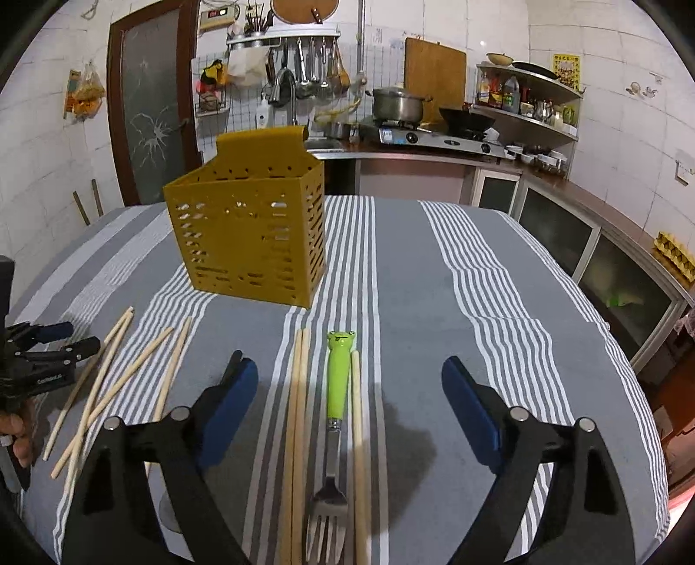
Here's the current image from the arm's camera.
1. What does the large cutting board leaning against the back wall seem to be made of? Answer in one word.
Wood
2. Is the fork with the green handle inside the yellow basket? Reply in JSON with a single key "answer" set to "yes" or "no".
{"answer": "no"}
3. What is the Euclidean distance between the counter at (x=499, y=304) and point (x=551, y=384)? Give it in mm. Roughly is fine.
113 millimetres.
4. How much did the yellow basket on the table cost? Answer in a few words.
Can't tell from the photo.
5. Which is further off, the striped cloth at (x=403, y=261) or the counter at (x=499, y=304)?
The striped cloth.
6. Checking: how far is point (x=230, y=305) from my camera right now? Give it in mm. Roughly is fine.
264 millimetres.
